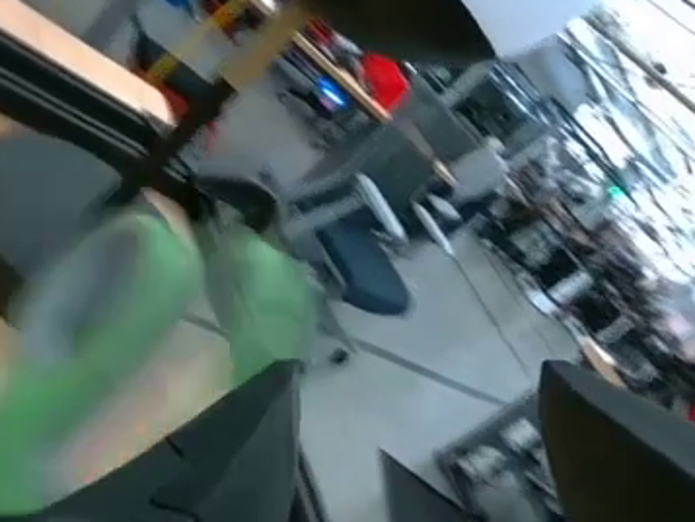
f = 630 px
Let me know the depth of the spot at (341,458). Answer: 6.9 feet.
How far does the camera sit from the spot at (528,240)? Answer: 16.4 feet.
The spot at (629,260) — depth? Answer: 14.9 feet.
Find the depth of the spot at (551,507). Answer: 9.0 feet.
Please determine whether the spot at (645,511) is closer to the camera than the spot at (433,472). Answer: Yes.
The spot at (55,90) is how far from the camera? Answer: 1.5 feet.
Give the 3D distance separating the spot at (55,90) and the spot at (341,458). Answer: 6.0 feet.
